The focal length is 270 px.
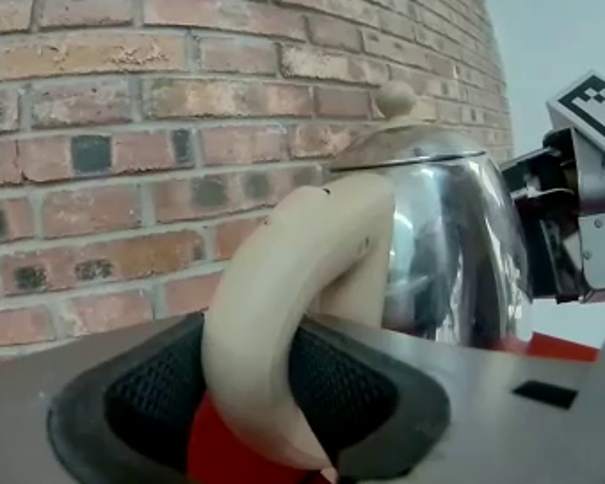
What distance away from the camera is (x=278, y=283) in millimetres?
97

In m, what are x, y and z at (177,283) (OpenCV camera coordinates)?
(-0.143, 0.053, 0.293)

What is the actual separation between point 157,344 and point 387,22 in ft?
1.987

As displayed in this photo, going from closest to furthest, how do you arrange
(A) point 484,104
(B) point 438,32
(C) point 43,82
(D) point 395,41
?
(C) point 43,82
(D) point 395,41
(B) point 438,32
(A) point 484,104

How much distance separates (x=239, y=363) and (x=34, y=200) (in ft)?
0.881

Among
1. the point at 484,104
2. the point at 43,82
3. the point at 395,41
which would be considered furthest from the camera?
the point at 484,104

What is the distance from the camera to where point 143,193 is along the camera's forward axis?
0.249m

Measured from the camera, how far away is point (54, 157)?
186 mm

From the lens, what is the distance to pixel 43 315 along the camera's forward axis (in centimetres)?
21.1

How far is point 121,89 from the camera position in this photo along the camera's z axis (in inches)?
8.23

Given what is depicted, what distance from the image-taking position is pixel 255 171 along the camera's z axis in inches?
12.65

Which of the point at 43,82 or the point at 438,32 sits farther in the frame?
the point at 438,32

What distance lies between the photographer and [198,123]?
10.52 inches

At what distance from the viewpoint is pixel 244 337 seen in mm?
94

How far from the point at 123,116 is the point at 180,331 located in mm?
247

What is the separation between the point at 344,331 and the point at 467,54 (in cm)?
90.5

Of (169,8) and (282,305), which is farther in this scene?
(169,8)

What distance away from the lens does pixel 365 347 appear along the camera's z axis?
9.0cm

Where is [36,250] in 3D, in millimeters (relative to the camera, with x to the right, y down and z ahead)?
(-265, 22, 195)

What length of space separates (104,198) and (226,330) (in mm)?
231

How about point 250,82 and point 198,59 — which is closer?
point 198,59

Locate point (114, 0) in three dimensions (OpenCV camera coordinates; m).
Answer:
(-0.197, -0.262, 0.172)

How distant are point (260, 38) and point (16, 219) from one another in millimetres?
365
